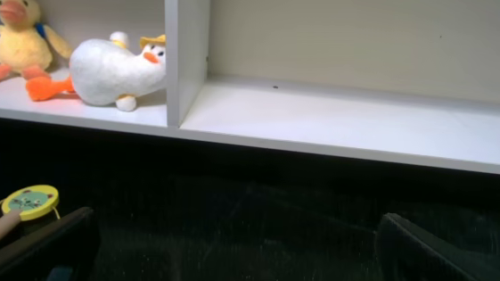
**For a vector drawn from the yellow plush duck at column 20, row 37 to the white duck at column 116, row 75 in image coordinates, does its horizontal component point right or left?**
right

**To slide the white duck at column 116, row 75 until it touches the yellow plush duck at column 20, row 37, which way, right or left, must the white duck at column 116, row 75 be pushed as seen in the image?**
left

